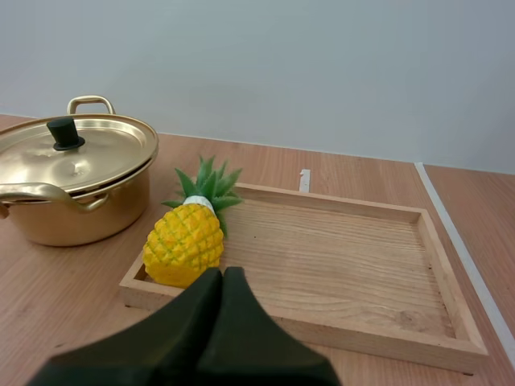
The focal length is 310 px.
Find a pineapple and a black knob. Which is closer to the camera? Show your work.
Pineapple: at (185, 243), depth ≈ 21.9 cm
Black knob: at (63, 129), depth ≈ 28.3 cm
Compare the depths: 21.9 < 28.3
Answer: pineapple
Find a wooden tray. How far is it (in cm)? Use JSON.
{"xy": [352, 275], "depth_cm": 27.2}
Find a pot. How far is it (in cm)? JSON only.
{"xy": [76, 185], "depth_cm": 25.1}
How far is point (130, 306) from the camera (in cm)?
24.8
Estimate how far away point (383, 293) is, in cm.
25.7
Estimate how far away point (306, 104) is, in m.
0.440
